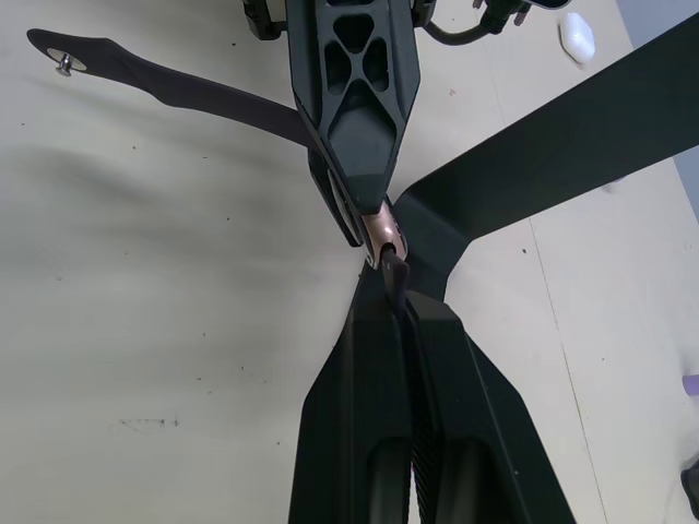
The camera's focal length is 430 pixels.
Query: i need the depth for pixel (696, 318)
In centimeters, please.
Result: Approximately 48.9 cm
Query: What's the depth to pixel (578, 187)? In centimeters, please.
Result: Approximately 20.8 cm
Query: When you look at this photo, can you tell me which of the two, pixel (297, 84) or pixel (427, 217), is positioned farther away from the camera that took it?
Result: Pixel (427, 217)
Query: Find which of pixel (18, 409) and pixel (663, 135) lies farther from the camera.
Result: Pixel (663, 135)
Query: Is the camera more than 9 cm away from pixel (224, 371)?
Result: Yes
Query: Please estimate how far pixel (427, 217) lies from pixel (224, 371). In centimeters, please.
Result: Approximately 14.9 cm
